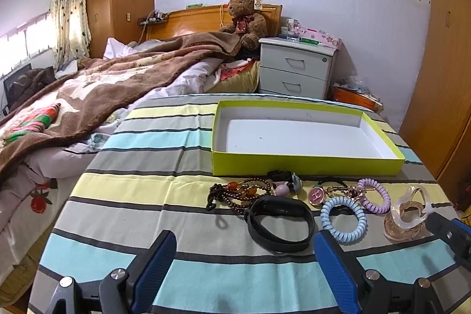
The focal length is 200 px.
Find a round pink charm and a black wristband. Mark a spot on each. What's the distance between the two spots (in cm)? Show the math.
Round pink charm: pixel (316, 195), depth ≈ 21.0 cm
Black wristband: pixel (266, 205), depth ≈ 19.7 cm
Difference across the image ≈ 5.7 cm
Depth difference = 21.0 - 19.7 = 1.3 cm
Total distance = √(difference across the image² + depth difference²) = √(5.7² + 1.3²) = 5.8 cm
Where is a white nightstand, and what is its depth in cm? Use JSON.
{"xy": [295, 68], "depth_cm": 94.1}
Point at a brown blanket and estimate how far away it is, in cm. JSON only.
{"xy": [88, 95], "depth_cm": 57.6}
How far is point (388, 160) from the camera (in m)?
0.23
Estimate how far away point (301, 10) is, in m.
1.03
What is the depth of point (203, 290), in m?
0.14
